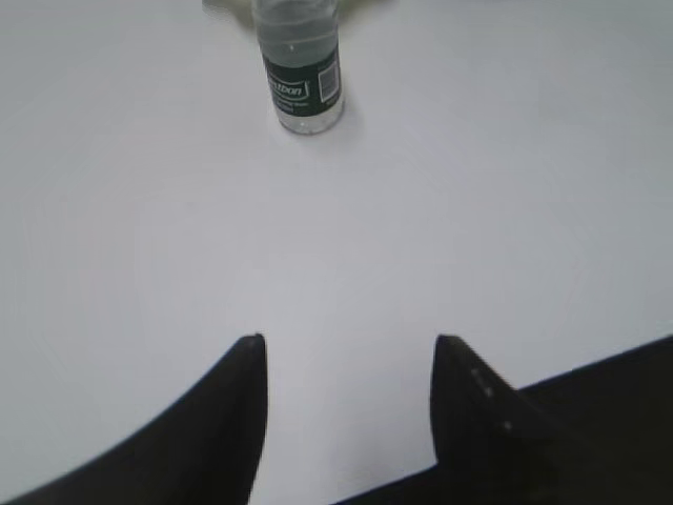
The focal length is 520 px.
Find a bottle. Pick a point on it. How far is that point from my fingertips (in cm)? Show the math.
Where the fingertips would meet: pixel (346, 371), depth ≈ 12.0 cm
Bottle: pixel (298, 37), depth ≈ 35.1 cm
Forward = object depth - fingertip depth = 35.1 - 12.0 = 23.1 cm
Right of the fingertips ≈ -2.8 cm
Down from the fingertips ≈ -16.5 cm
Straight-line distance = sqrt(forward^2 + right^2 + down^2) = sqrt(23.1^2 + (-2.8)^2 + (-16.5)^2) = 28.5 cm
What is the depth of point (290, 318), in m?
0.359
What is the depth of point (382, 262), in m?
0.375
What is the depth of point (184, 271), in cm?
38.0
